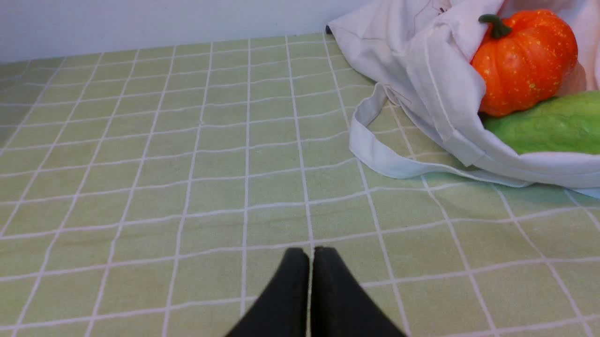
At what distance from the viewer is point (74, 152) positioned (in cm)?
38.2

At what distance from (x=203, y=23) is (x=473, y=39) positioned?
34.6 cm

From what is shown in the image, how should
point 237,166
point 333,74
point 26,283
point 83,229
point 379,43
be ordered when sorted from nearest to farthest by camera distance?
point 26,283 < point 83,229 < point 237,166 < point 379,43 < point 333,74

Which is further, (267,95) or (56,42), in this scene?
(56,42)

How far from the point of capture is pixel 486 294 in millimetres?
253

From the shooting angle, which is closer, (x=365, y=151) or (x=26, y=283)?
(x=26, y=283)

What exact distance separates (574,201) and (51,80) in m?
0.531

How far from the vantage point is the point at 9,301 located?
10.59 inches

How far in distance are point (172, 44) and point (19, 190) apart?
269mm

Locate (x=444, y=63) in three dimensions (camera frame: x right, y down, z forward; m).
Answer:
(0.096, -0.074, 0.286)

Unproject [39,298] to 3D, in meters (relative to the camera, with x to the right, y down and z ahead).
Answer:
(-0.167, 0.079, 0.270)

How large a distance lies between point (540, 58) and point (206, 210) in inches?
9.98

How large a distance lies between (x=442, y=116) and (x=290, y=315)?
0.241 m

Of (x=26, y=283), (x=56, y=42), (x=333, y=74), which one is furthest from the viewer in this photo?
(x=56, y=42)

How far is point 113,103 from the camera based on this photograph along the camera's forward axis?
1.450 feet

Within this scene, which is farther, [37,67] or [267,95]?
[37,67]

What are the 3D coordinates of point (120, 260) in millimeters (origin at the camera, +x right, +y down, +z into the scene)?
(-123, 59, 288)

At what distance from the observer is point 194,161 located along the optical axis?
363 mm

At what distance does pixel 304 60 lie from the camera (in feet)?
1.603

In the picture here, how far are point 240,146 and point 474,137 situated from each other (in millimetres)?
193

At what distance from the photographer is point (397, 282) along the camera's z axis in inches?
10.34

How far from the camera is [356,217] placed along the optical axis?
1.000 ft

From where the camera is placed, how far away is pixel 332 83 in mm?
447
